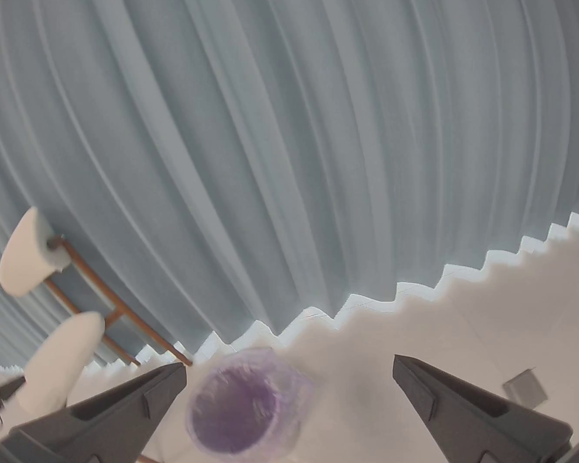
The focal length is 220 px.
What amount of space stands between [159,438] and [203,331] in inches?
18.55

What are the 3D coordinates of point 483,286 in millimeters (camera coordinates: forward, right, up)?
(673, 740, -189)

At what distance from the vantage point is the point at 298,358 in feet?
2.379

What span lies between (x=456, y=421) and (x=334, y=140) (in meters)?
0.564

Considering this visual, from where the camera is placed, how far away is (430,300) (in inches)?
28.59

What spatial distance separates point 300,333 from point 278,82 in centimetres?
81.2

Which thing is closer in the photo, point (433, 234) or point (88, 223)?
point (88, 223)

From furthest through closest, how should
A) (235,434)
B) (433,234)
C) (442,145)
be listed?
(433,234), (442,145), (235,434)

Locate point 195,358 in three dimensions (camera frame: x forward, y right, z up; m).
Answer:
(0.855, -0.417, -0.547)

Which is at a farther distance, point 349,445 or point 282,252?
point 282,252

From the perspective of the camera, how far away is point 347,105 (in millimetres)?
483

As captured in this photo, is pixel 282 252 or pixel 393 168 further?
pixel 282 252

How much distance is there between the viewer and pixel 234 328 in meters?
0.843

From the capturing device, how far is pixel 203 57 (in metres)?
0.439

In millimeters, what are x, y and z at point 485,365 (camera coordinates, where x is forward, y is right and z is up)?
(452, 579, -374)

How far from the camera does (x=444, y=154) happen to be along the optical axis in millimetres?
533

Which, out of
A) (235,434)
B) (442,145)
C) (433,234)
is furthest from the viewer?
(433,234)

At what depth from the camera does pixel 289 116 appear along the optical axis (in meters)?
0.491

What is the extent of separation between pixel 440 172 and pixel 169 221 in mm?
781

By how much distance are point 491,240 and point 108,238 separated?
1.396 metres

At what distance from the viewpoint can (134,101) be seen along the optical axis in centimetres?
43.5

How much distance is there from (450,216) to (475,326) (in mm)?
375

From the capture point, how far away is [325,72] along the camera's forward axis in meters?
0.447
